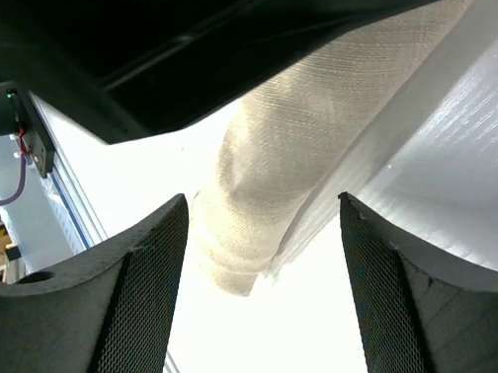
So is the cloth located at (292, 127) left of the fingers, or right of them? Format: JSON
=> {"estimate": "right"}
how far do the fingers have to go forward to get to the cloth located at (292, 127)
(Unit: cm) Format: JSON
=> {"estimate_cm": 1.2}
